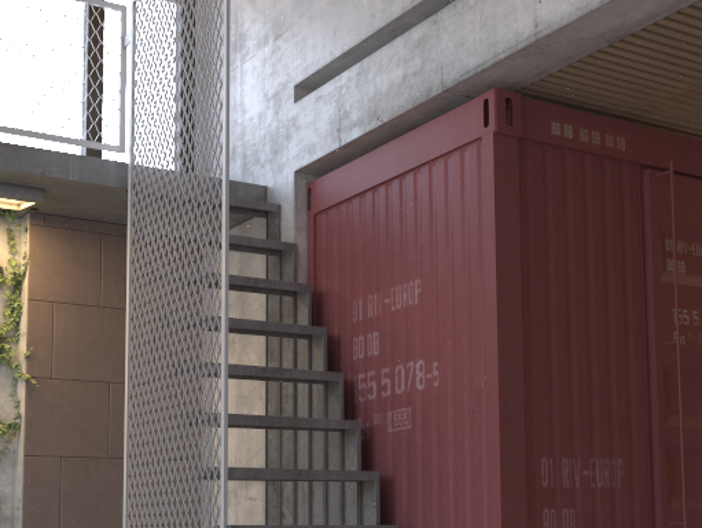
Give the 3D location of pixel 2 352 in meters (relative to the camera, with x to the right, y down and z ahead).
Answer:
(-2.26, 0.58, 7.86)

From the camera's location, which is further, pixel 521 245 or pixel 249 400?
pixel 249 400

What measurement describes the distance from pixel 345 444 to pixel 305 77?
2.36 m

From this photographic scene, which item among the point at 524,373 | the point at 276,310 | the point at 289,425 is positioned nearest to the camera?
the point at 524,373

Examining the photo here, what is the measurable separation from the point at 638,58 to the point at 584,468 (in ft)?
6.67

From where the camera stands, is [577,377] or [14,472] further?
[14,472]

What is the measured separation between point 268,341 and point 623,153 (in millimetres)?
2560

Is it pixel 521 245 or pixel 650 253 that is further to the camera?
pixel 650 253

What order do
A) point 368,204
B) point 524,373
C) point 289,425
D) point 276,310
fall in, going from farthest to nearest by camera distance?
point 276,310, point 368,204, point 289,425, point 524,373

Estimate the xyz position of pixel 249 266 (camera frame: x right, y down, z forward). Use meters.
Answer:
(-0.68, 0.02, 8.09)

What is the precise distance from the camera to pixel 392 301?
6.76 m

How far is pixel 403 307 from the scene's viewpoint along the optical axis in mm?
6657

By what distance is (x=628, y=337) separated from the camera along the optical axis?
637 centimetres

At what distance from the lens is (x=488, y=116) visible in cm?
642

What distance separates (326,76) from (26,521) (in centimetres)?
336

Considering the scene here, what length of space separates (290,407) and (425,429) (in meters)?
1.31

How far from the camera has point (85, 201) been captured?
25.4 feet

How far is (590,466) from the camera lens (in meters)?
6.05

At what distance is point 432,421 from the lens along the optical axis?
628 cm

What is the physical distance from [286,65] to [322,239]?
3.99 ft

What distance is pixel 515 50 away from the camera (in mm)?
5851

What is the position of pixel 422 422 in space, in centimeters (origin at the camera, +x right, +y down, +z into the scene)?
(38, 85, 637)

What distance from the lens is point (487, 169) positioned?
20.0 ft
